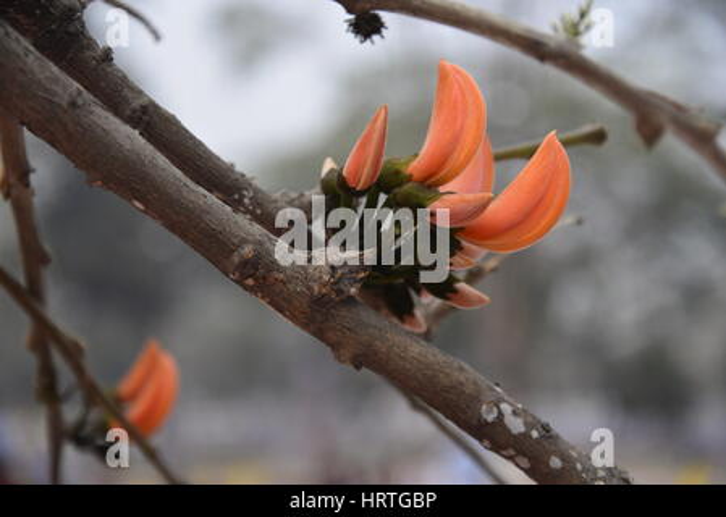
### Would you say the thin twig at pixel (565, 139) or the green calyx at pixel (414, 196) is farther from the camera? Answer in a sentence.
Between the thin twig at pixel (565, 139) and the green calyx at pixel (414, 196), the one lying at greater depth is the thin twig.

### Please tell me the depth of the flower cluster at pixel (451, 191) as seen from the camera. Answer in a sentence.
Along the camera's viewing axis, the flower cluster at pixel (451, 191) is 21.0in out.

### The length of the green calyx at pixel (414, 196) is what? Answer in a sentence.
Measured end to end, the green calyx at pixel (414, 196) is approximately 0.7in.

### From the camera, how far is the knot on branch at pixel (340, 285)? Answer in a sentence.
The range from the camera to the knot on branch at pixel (340, 285) is 18.6in.

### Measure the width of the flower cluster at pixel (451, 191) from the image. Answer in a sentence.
The width across the flower cluster at pixel (451, 191) works out to 3.3in.

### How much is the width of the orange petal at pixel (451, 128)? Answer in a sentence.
A grasp on the orange petal at pixel (451, 128) requires a jaw opening of about 0.7in.

